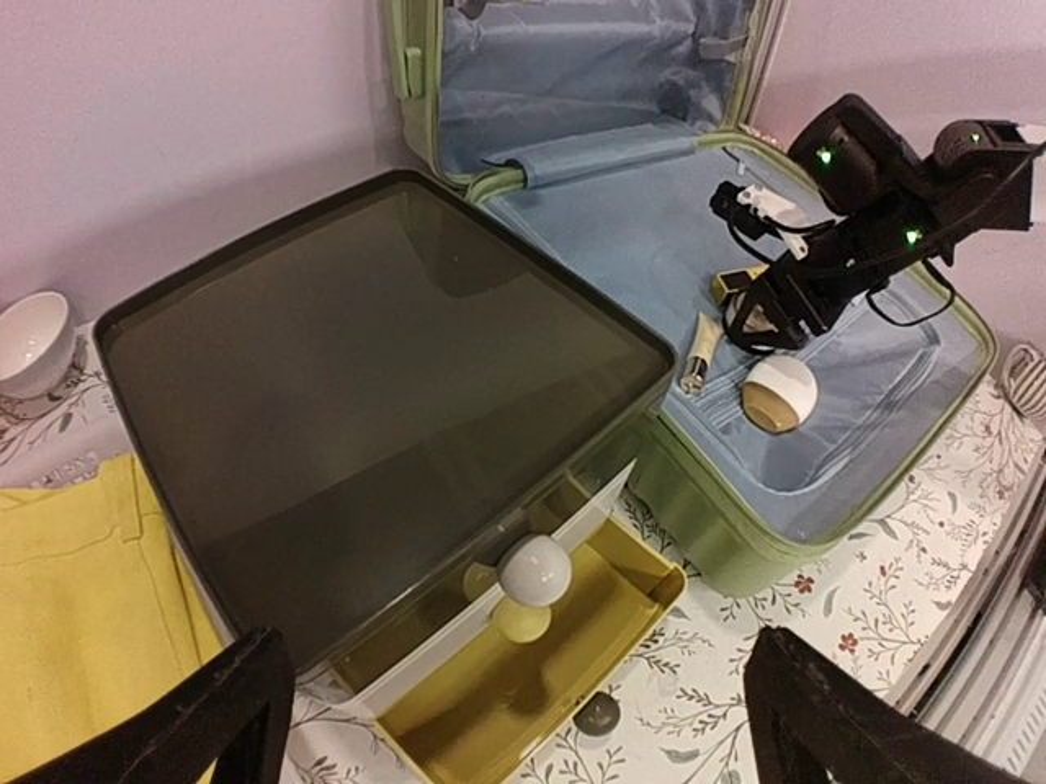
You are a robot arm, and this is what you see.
After rotating the frame by 180°, which direction from the white knob near (535,570), left or right, would you look to find the cream tube near (710,327)? Answer in JSON.
=> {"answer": "left"}
If this photo were cropped to just its right half, would most of the cream tube near (710,327) survive the crop? Answer in JSON.
=> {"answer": "yes"}
A list sorted from nearest to farthest from the camera puts the white knob near (535,570) before the cream tube near (710,327). Is that order correct or wrong? Answer in JSON.
=> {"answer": "correct"}
Would a depth camera at this viewpoint give the cream tube near (710,327) a greater depth reading than the white knob near (535,570)? Answer in JSON.
=> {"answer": "yes"}
